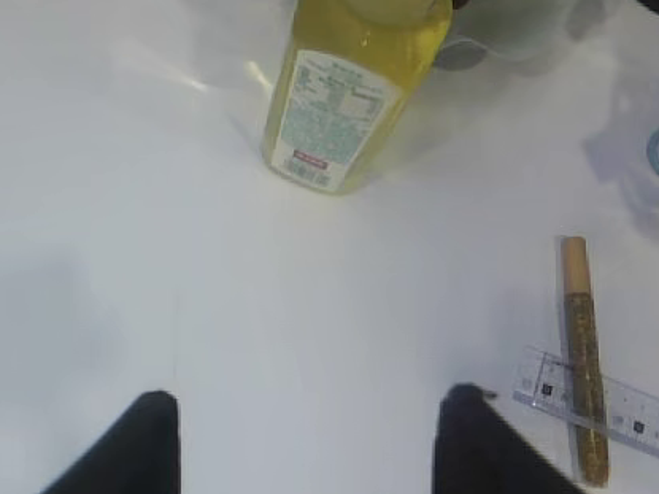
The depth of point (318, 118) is 350 mm.
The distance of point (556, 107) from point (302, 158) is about 175 mm.
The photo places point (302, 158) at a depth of 390 mm.
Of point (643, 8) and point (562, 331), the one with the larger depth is point (643, 8).
